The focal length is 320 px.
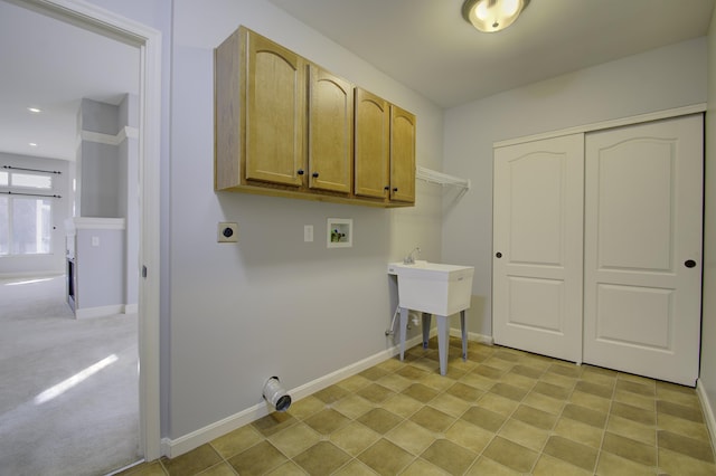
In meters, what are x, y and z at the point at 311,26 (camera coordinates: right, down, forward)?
(-0.32, -1.48, 2.25)

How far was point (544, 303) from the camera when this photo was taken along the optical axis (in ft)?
9.76

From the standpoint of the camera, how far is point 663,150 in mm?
2461

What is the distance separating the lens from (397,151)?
8.21 ft

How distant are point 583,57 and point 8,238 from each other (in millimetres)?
10771

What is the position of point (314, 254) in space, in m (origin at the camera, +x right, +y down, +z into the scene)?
(-0.31, 0.12, 2.29)

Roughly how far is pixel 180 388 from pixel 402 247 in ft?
6.84

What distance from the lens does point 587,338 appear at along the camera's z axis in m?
2.78

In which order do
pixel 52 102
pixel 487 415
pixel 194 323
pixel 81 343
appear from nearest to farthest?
pixel 194 323 → pixel 487 415 → pixel 81 343 → pixel 52 102

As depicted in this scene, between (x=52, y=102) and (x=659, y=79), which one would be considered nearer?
(x=659, y=79)

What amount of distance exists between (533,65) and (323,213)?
2167mm

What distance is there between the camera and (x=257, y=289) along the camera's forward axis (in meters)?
1.95

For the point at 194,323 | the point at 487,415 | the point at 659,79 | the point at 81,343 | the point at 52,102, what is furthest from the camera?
the point at 52,102

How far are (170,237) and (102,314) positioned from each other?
12.3 ft

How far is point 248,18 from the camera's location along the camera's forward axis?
1914 millimetres

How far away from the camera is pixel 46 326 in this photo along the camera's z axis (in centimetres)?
373

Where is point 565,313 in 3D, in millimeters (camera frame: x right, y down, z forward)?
(1840, 670, 2867)

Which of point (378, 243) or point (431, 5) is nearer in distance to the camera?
point (431, 5)

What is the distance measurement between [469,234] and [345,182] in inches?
75.6

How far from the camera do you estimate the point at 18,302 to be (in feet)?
15.9

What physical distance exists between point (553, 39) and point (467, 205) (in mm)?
1590

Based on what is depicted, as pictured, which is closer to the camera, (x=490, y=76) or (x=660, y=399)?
(x=660, y=399)

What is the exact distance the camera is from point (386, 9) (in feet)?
6.79
